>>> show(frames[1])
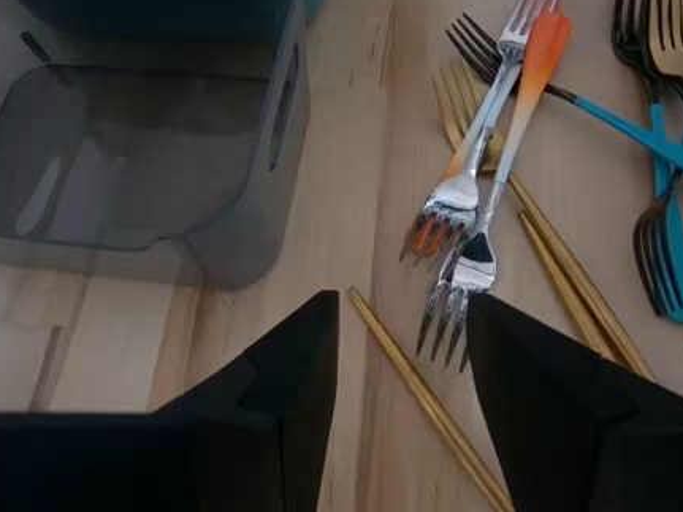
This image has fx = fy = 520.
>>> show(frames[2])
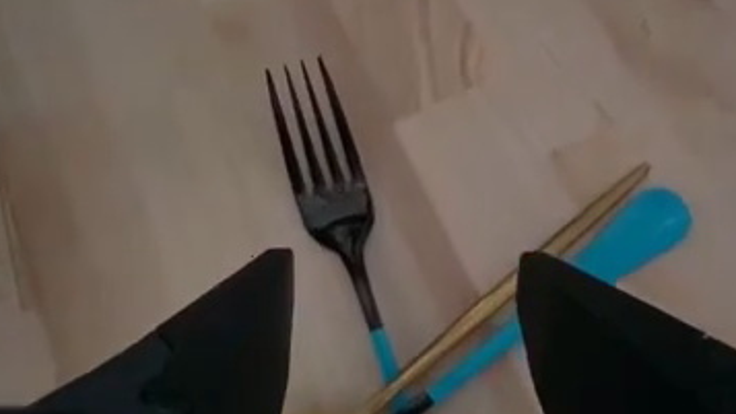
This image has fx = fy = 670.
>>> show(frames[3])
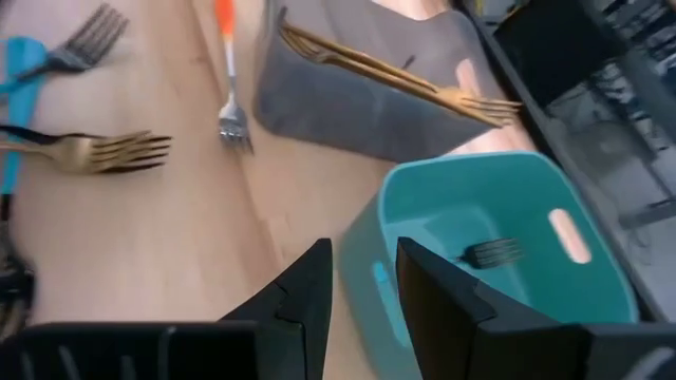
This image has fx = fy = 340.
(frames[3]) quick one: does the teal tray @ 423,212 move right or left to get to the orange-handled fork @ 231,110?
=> Left.
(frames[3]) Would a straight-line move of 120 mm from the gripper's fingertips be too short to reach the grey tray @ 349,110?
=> Yes.
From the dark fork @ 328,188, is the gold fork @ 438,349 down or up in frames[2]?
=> Down.
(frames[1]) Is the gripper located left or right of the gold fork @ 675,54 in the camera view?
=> Left.
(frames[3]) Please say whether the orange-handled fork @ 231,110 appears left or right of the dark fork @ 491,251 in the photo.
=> Left.
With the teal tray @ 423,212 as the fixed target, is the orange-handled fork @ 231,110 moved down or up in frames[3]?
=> Down.
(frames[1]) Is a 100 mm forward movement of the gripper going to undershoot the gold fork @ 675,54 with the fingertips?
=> Yes.
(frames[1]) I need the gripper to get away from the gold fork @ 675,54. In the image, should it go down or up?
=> Down.
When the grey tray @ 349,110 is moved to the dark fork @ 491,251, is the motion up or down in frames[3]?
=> Down.
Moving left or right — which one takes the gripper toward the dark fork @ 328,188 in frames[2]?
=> Left.
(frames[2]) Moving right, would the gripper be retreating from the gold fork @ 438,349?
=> No.
